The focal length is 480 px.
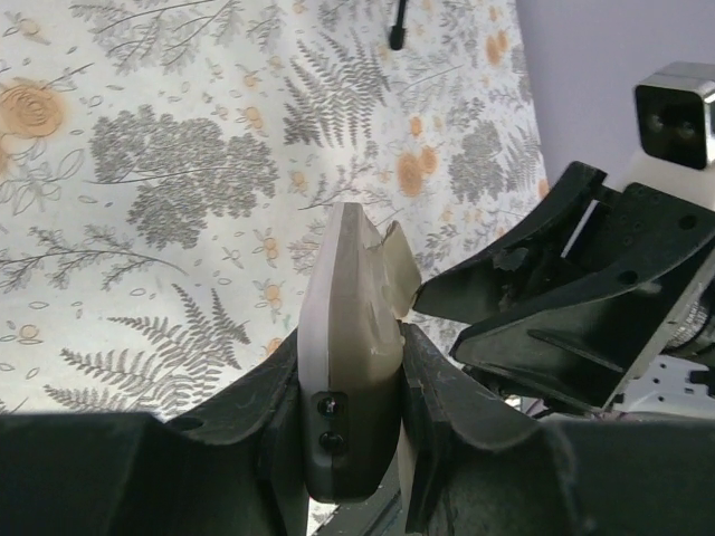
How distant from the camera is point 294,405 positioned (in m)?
0.09

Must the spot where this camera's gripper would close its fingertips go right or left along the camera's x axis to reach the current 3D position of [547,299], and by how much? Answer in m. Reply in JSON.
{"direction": "right", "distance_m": 0.081}

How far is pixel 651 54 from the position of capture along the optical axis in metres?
0.65

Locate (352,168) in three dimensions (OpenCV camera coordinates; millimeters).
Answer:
(-4, -90, 434)

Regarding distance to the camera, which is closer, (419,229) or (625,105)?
(419,229)

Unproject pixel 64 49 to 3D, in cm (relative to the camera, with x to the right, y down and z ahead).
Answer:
(-16.0, -11.9, 26.5)

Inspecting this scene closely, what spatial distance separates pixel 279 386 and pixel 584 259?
0.688 feet

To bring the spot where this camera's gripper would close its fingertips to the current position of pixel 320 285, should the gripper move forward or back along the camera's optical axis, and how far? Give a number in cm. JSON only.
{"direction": "back", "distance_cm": 4.5}

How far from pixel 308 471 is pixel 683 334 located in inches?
8.86

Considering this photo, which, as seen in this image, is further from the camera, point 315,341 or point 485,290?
point 485,290

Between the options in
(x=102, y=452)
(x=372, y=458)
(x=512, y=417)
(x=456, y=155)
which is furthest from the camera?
(x=456, y=155)

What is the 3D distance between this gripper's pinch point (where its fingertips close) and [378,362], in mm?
52

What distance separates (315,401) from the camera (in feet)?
0.31

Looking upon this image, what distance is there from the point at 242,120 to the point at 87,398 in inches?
8.19

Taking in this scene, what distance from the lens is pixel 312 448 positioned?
0.10 m

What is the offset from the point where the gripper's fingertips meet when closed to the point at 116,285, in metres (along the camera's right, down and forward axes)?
(-0.142, -0.010, 0.132)

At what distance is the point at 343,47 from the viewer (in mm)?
431

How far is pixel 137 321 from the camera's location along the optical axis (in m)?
0.29

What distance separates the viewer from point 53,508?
0.101 ft

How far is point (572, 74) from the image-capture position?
2.374 feet

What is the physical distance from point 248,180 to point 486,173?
0.38 metres

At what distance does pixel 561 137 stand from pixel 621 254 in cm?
60.4

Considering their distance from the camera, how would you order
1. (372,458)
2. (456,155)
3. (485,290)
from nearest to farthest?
1. (372,458)
2. (485,290)
3. (456,155)

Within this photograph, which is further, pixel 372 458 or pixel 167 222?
pixel 167 222

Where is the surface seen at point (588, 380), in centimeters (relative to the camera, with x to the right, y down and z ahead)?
(10.8, 5.2, 22.0)

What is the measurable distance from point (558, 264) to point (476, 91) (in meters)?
0.42

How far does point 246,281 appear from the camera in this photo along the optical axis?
34.8 centimetres
